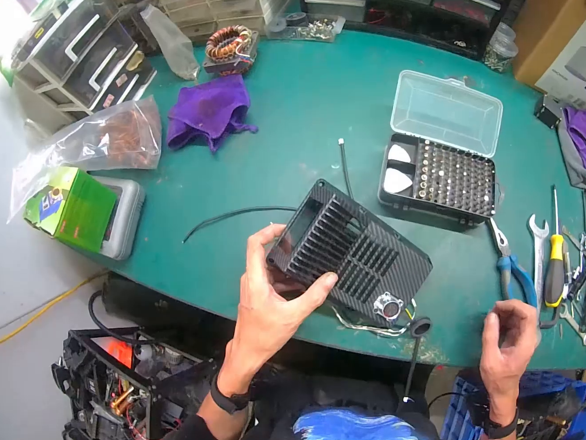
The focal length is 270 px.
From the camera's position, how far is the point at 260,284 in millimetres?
265

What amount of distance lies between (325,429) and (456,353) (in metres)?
0.198

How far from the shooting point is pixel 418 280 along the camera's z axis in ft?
0.926

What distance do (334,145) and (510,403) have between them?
1.462 feet

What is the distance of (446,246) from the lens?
0.317m

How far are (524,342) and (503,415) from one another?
128 millimetres

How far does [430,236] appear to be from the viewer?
1.060 ft

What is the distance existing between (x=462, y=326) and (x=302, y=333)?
215 mm

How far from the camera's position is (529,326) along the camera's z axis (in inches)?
7.90

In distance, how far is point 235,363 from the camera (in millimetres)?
276

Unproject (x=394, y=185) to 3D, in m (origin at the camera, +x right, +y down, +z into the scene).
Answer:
(0.123, -0.043, 0.315)

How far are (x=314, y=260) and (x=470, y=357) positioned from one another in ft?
0.852

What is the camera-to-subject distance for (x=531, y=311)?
0.205 metres

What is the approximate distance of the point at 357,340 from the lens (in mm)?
311

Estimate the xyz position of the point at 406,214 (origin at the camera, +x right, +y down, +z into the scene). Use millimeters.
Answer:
(147, -9, 335)

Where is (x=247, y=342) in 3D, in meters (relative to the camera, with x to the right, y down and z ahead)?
(-0.052, 0.128, 0.269)

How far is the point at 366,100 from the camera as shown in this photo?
1.287 ft
